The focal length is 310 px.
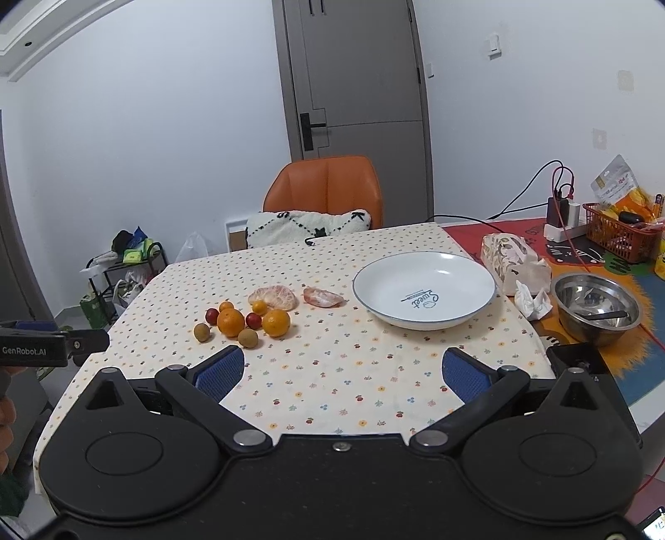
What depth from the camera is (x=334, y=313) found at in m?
0.455

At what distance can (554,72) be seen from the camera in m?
0.640

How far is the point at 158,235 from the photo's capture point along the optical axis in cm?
187.4

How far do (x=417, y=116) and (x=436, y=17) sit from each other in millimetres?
680

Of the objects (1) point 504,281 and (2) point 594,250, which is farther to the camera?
(2) point 594,250

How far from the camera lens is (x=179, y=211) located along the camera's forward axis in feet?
6.007

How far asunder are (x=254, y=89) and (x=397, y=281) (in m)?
1.681

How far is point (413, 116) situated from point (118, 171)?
2006 mm

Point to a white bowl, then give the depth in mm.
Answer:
(423, 286), 479 mm

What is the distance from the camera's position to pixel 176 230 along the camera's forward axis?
1878mm

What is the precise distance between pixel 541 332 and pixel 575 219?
425 millimetres

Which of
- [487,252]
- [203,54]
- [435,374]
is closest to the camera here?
[435,374]

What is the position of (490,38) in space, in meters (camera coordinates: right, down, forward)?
(0.591, -0.937, 0.861)

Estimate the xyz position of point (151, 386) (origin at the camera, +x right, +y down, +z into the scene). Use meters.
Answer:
(-0.058, 0.034, 0.078)

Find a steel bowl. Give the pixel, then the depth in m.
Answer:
(597, 307), 0.333 m

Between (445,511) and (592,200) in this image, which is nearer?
(445,511)

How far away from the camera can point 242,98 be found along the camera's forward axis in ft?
5.228

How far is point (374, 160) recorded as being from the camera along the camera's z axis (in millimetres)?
1843

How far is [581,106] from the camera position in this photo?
1.936ft
